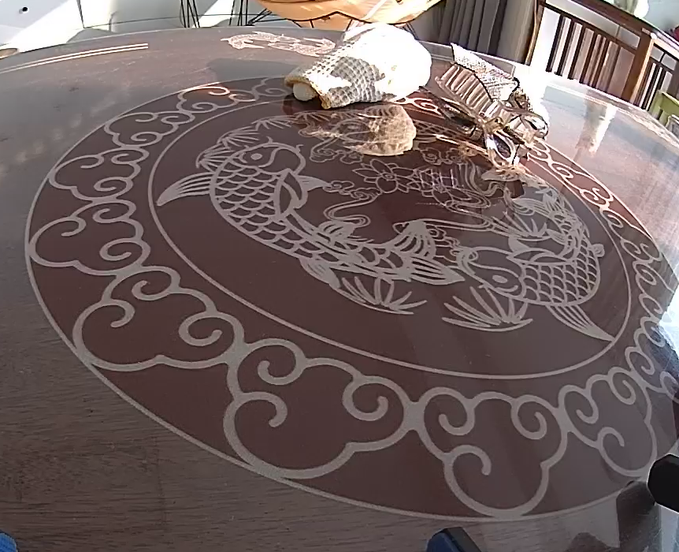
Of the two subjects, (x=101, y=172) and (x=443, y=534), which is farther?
(x=101, y=172)

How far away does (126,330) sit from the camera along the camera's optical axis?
0.14 meters

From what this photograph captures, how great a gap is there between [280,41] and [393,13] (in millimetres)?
1562

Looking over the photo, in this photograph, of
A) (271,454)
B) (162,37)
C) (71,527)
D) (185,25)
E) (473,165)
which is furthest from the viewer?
(185,25)

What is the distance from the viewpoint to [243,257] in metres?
0.17

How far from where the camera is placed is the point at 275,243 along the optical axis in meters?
0.18

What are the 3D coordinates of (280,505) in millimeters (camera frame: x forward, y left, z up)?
(107, 13, -55)

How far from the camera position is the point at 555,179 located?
29.5cm

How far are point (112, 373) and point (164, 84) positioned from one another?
250 mm

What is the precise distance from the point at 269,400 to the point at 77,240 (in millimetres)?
103

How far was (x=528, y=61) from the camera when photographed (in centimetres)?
224.8

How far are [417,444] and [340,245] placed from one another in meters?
0.09

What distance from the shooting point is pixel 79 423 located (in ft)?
0.37

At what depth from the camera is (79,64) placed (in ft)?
1.14

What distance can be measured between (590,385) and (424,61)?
0.24m

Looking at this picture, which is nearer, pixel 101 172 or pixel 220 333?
pixel 220 333

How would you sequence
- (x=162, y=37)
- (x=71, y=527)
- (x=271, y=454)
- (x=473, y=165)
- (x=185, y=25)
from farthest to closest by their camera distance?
(x=185, y=25) > (x=162, y=37) > (x=473, y=165) > (x=271, y=454) > (x=71, y=527)

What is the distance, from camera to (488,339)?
6.52 inches

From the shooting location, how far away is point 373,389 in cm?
13.9

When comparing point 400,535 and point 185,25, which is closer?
point 400,535

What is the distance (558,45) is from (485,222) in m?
2.40

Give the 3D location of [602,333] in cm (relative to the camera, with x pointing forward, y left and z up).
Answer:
(18.6, -11.4, -1.7)

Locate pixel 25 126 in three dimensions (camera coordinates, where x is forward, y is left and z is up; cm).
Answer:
(24.7, 18.4, 10.5)
